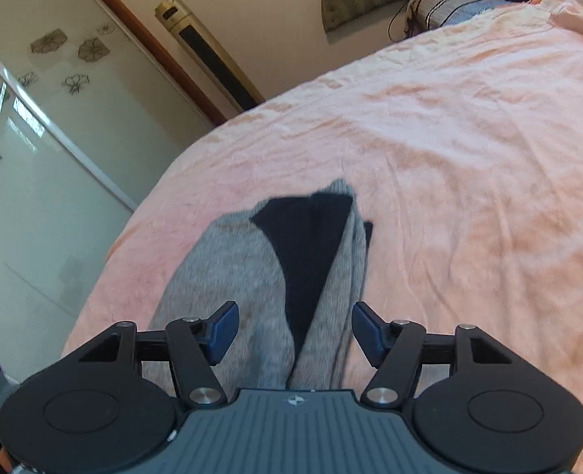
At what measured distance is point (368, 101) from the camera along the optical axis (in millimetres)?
378

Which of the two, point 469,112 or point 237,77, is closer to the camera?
point 469,112

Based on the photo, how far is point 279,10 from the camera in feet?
3.430

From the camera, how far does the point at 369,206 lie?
25.5 centimetres

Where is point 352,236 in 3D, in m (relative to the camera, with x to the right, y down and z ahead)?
(0.044, -0.001, 0.216)

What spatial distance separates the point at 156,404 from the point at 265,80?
149.8cm

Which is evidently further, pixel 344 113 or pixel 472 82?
pixel 344 113

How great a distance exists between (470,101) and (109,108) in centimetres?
126.9

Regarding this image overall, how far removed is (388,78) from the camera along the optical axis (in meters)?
0.392

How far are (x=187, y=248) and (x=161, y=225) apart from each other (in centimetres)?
16.0

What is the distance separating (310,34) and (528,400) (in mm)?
1414

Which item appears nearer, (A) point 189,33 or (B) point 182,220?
(B) point 182,220

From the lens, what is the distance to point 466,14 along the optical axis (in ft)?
1.632

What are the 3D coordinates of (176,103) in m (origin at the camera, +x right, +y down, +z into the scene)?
(-0.592, -0.685, 1.362)

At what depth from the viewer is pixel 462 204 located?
0.194 m

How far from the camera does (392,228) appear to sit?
0.225 metres

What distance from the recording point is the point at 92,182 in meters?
0.877

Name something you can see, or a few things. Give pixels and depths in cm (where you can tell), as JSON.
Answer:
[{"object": "pink bed sheet", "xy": [481, 168], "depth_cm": 19.9}, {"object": "dark navy panel", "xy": [307, 241]}]
